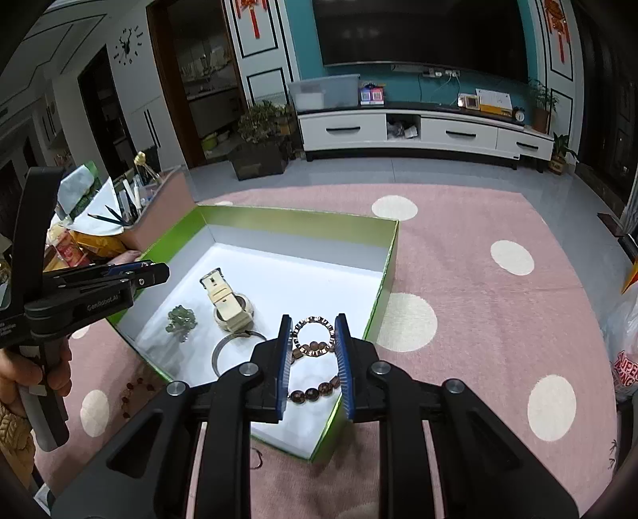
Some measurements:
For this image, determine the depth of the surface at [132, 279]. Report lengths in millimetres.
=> About 148 millimetres
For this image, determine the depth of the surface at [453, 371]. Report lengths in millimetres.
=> About 174 millimetres
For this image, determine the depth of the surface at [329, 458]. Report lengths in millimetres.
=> About 137 millimetres
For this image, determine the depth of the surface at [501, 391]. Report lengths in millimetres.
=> About 145 millimetres
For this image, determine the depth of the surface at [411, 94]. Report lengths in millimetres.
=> About 1477 millimetres
